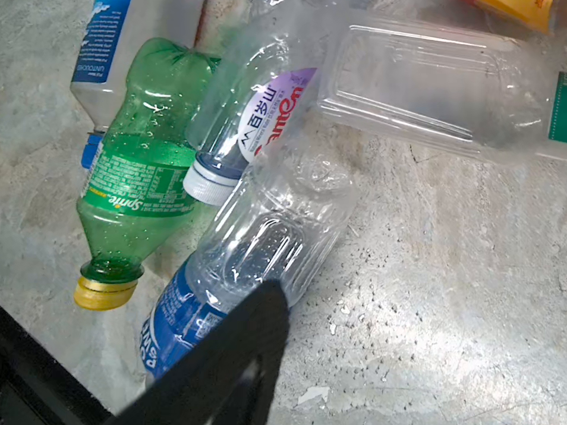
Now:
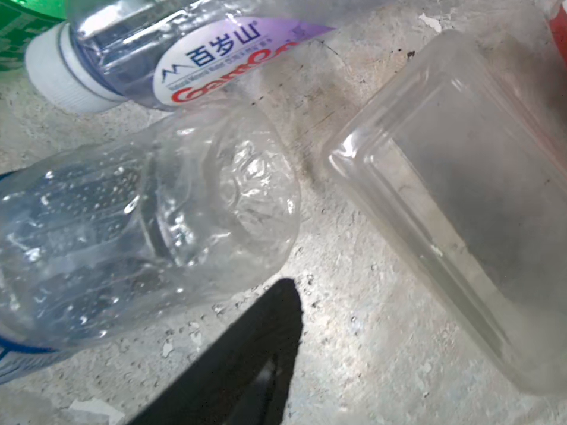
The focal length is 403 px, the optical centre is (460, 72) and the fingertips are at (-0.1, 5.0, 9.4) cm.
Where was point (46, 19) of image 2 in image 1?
[186, 169]
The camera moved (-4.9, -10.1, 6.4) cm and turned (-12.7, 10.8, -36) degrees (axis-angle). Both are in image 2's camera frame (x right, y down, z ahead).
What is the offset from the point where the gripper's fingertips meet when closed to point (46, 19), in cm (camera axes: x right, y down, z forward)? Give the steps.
In image 1: (186, 169)
Lens distortion: small, but non-square pixels can throw off triangulation
Estimated depth: about 14.6 cm
Right of the camera: about -15.1 cm
Down from the camera: about -1.8 cm
From the fingertips = (right, down, depth) - fingertips = (-15.1, -1.8, 14.6) - (-0.1, 5.0, 9.4) = (-15.0, -6.8, 5.2) cm
If I closed now, would that point be between the fingertips? no
